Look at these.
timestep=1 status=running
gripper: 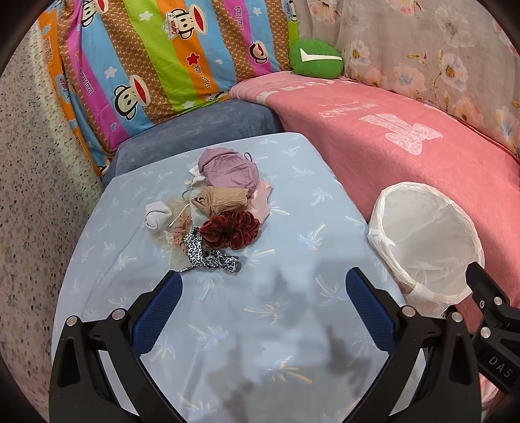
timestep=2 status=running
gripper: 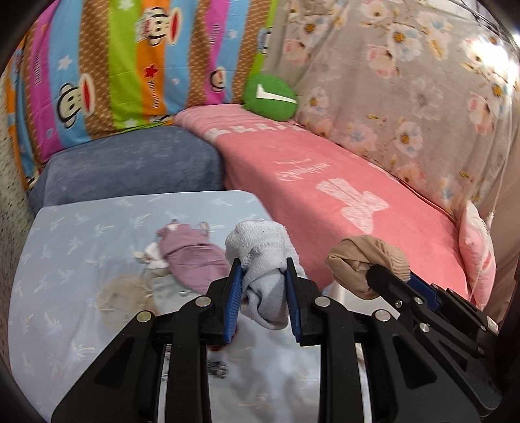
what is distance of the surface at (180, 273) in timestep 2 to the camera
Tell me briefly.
25.2 cm.
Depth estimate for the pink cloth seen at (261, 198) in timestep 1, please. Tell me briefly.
Approximately 32.8 cm.
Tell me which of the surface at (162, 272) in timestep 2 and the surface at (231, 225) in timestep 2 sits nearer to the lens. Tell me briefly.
The surface at (162, 272) in timestep 2, by the look of it.
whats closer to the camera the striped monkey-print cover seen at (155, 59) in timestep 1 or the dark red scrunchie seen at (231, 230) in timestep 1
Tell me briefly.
I'd say the dark red scrunchie.
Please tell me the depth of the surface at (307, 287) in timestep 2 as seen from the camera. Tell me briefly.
I'd say 9.1 cm.
